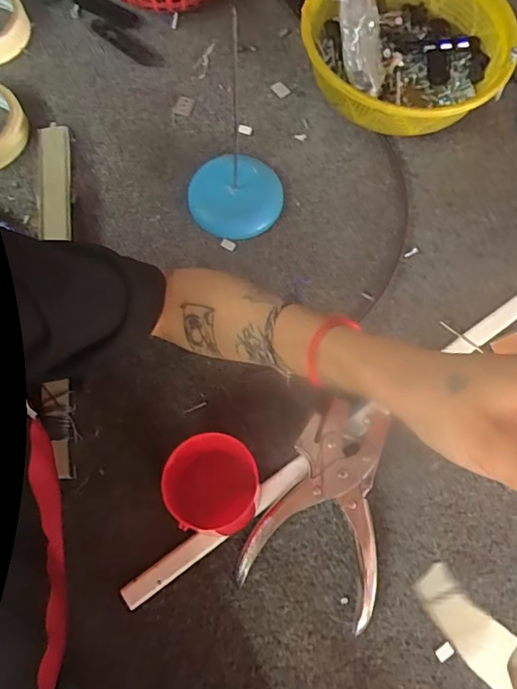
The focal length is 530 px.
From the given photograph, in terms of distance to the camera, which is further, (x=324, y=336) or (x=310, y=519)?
(x=310, y=519)

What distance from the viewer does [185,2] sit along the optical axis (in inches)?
20.19

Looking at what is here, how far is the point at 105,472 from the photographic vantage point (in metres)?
0.41

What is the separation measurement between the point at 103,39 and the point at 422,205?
35.5 cm

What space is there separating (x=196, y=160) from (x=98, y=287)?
210mm

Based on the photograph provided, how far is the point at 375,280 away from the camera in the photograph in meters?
0.47

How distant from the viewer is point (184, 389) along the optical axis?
43.0 cm

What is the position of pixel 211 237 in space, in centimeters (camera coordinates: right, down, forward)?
(-4.2, -9.6, 47.2)

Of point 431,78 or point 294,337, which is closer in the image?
point 294,337

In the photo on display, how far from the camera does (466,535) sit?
0.41m

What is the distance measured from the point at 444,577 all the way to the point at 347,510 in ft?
0.26

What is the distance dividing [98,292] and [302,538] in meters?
0.23

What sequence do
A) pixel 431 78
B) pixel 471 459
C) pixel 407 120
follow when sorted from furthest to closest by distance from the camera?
pixel 431 78 > pixel 407 120 > pixel 471 459

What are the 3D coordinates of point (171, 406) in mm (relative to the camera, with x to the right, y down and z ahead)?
(-70, 50, 424)

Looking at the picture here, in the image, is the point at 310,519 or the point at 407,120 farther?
the point at 407,120

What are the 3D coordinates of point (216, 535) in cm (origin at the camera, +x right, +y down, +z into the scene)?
(-3.1, 14.2, 39.1)

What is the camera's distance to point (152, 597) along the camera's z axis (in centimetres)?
37.6

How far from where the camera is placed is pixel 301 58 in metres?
0.54

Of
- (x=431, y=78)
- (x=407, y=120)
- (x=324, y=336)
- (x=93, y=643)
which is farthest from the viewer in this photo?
(x=431, y=78)

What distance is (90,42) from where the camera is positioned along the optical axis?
52.6 cm

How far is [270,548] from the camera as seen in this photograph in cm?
39.5

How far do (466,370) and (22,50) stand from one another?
52.9cm
